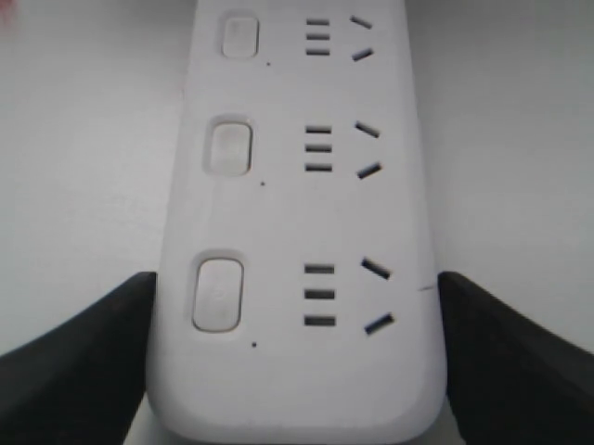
Operator: in the picture how much farther away the spot at pixel (477, 169) is than the spot at pixel (161, 357)
Answer in a sentence.
Robot: The depth gap between the spot at pixel (161, 357) and the farther spot at pixel (477, 169) is 5.7 cm.
Operator: Could you check which is nearer to the camera, the spot at pixel (487, 85) or the spot at pixel (304, 190)? Answer in a sentence.
Robot: In this photo, of the spot at pixel (487, 85) and the spot at pixel (304, 190), the one closer to the camera is the spot at pixel (304, 190).
Operator: Depth order question: does the spot at pixel (476, 391) come after the spot at pixel (570, 297) going away from the camera? Yes or no?
Robot: no
Operator: what is distance of the spot at pixel (433, 157) to the camera
Answer in a sentence.
Robot: Along the camera's viewing axis, the spot at pixel (433, 157) is 16.4 cm out.
Operator: How much distance lies between the spot at pixel (487, 85) and the spot at pixel (476, 391), point to point? Answer in a sentence.
Robot: The estimated distance from the spot at pixel (476, 391) to the spot at pixel (487, 85) is 12.1 cm.
Operator: How far is the spot at pixel (304, 190) to the spot at pixel (570, 297)? Answer in a sentence.
Robot: As the crow flies, the spot at pixel (304, 190) to the spot at pixel (570, 297) is 9.2 cm.
